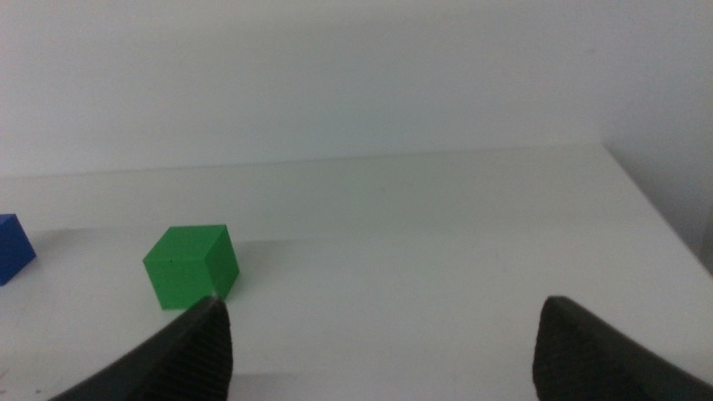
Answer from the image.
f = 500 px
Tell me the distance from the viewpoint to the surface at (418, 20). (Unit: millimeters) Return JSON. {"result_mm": 558}
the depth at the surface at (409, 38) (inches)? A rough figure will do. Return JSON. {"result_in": 22}
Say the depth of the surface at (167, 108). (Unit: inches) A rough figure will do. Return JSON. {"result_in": 25}
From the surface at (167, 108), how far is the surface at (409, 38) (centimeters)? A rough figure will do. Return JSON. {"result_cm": 31}
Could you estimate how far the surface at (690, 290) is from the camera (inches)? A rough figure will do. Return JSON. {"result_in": 15}
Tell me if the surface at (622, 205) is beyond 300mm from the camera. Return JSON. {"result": true}
